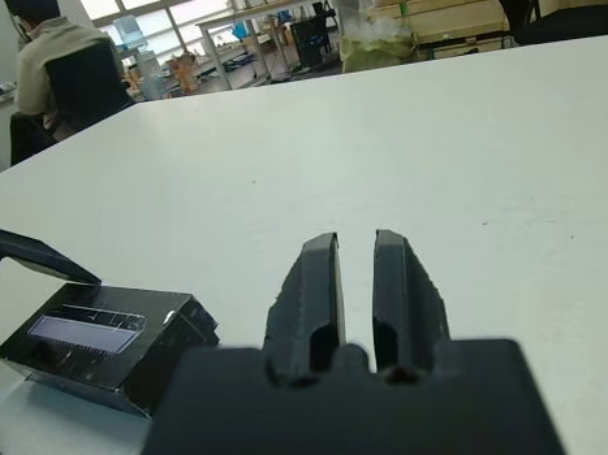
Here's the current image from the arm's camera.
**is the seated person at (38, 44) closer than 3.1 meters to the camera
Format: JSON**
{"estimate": true}

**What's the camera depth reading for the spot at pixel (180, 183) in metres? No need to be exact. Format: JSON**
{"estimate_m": 0.45}

